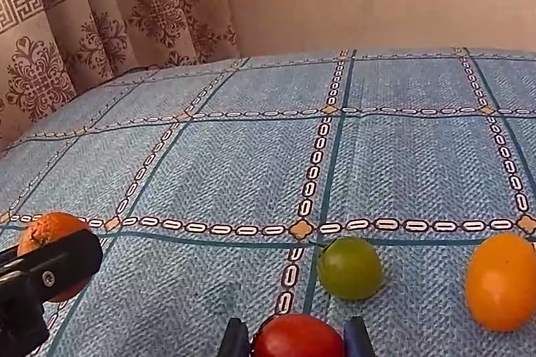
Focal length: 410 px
Is the red fruit @ (297, 355) a place that the green fruit @ (349, 265) reaches by moving closer to the camera or farther from the camera?
A: closer
B: farther
A
I need the orange @ (504, 280) at the green fruit @ (349, 265). Do I move it left or right in the picture?
A: left
B: right
A
In the wrist camera image, which vertical direction is the orange @ (504, 280) from the red fruit @ (297, 355)? Select down or up.
A: down
B: up
B
